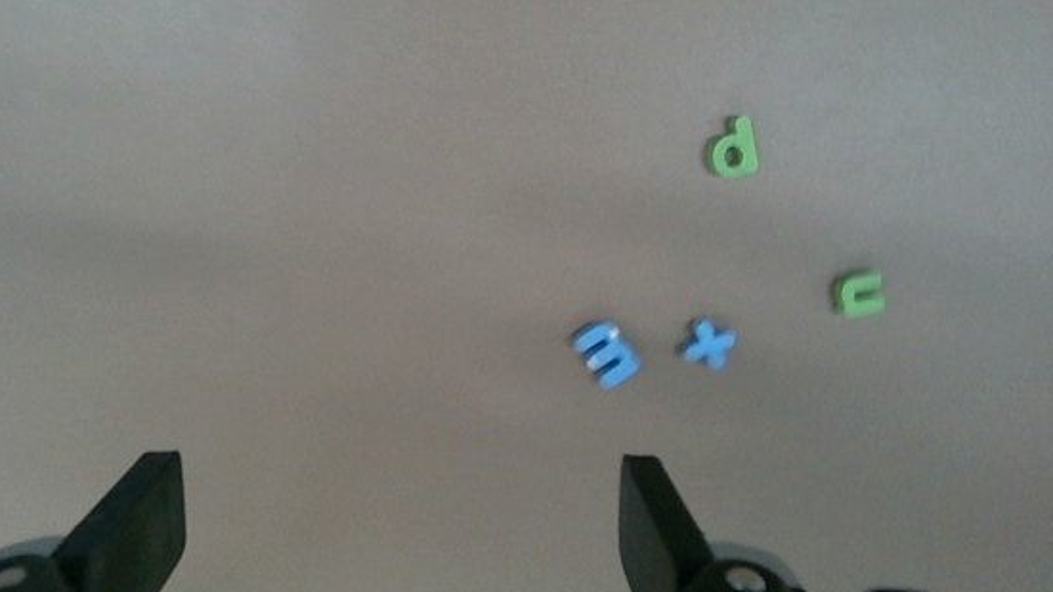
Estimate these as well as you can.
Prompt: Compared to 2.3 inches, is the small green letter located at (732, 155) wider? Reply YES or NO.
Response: NO

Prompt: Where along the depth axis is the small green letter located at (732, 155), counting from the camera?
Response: 16.5 inches

